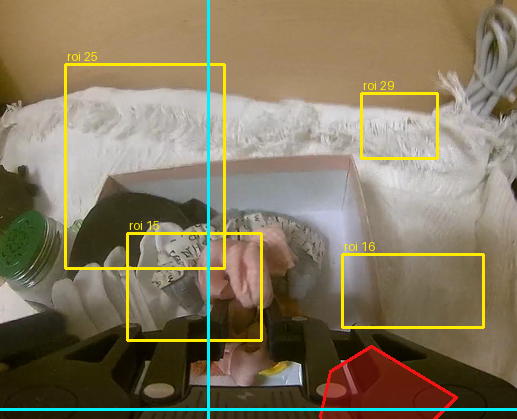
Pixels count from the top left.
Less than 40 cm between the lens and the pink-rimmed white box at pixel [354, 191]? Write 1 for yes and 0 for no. 1
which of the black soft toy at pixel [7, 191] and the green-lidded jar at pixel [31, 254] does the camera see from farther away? black soft toy
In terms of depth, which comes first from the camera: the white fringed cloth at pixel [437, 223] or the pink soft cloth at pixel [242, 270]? pink soft cloth
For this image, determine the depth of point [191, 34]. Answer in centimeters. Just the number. 23.1
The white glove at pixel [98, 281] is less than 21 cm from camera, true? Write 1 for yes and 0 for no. 1
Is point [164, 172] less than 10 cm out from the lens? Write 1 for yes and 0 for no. 0
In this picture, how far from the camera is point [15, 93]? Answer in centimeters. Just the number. 30.9
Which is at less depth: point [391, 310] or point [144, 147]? point [391, 310]
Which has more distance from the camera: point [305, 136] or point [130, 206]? point [305, 136]
